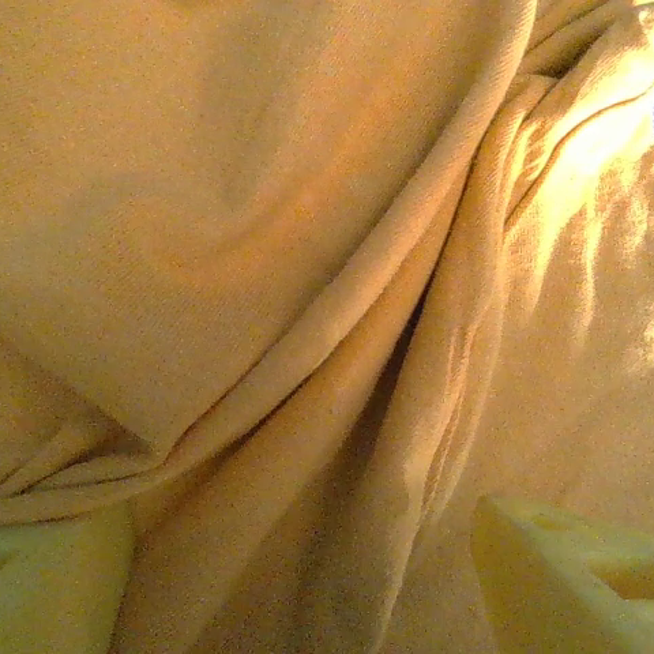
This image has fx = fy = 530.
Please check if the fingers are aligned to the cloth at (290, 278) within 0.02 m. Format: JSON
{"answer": false}
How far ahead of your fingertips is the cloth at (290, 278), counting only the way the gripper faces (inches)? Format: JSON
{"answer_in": 1.0}
